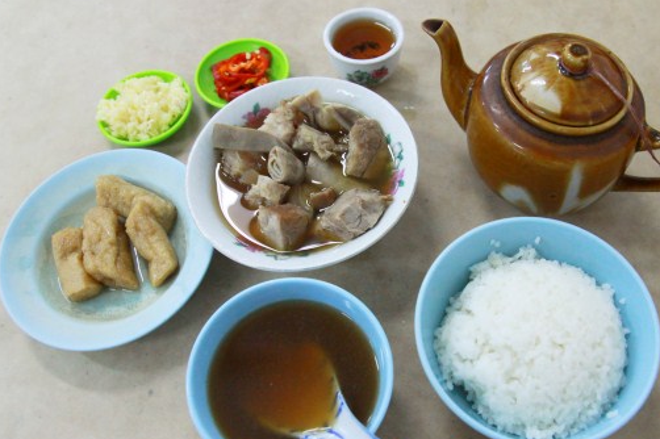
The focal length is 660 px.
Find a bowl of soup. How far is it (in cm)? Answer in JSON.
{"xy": [301, 175], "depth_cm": 43.3}
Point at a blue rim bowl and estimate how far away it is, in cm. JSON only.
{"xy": [562, 251], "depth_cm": 37.8}
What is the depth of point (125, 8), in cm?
59.5
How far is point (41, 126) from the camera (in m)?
0.520
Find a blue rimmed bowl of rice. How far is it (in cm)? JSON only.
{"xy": [538, 333], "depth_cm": 34.1}
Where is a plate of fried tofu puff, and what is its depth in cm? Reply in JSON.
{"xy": [103, 253], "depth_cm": 41.7}
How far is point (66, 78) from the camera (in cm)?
54.9
